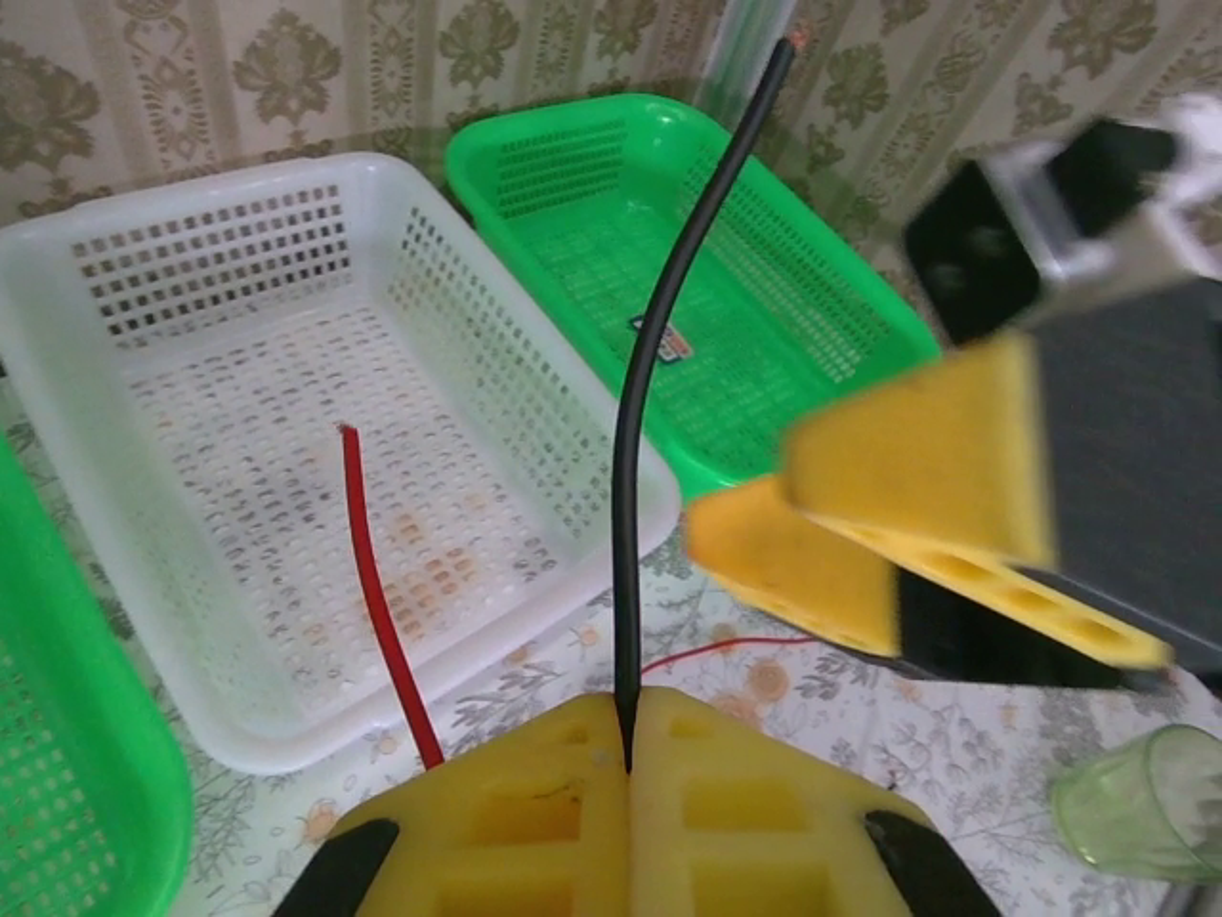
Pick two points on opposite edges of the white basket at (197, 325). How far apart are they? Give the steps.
Real size ~ 26.5 cm
Opposite edges: (89, 532), (533, 306)
Size in the image = sqrt((533 - 89)**2 + (532 - 306)**2) = 498 px
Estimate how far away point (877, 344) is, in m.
0.601
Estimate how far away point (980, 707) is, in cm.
51.7
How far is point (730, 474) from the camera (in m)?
0.451
